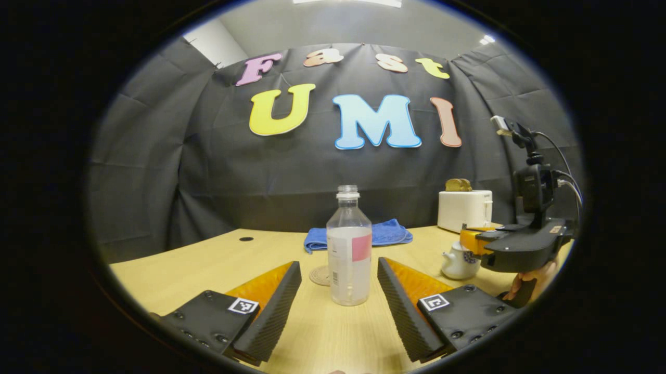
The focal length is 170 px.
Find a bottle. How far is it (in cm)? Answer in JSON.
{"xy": [347, 226], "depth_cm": 20.6}
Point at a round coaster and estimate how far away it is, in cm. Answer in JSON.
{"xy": [320, 271], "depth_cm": 33.2}
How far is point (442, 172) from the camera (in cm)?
62.9
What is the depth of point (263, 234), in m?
0.671
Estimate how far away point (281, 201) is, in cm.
67.5
